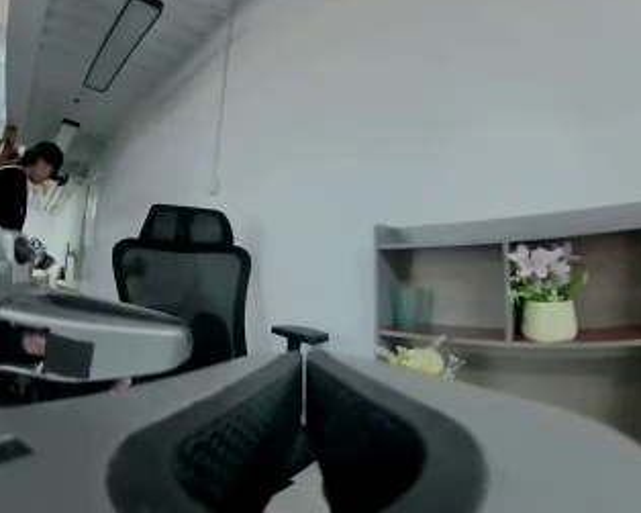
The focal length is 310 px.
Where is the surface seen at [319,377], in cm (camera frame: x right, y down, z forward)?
(0.0, 4.1, 10.4)

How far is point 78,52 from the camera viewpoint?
1.788 metres

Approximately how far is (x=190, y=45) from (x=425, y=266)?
2.410 m

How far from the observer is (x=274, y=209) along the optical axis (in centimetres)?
121.0

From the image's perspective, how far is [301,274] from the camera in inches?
43.53

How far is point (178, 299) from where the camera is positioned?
1.063 m

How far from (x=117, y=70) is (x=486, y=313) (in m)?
2.535

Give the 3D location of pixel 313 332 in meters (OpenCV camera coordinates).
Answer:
(-0.021, 0.232, 0.950)

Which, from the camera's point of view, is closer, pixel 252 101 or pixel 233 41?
pixel 252 101

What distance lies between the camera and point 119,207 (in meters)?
2.709

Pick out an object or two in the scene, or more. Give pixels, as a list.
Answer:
- shelf [599, 272]

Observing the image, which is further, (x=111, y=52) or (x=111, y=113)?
(x=111, y=113)

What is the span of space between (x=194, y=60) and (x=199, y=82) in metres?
0.312

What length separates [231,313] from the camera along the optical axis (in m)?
1.164

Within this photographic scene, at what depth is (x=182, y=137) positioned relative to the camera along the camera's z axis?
1849 millimetres

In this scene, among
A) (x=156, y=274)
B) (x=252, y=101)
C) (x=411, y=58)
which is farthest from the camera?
(x=252, y=101)

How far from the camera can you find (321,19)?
108.8 cm

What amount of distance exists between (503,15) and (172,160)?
79.51 inches
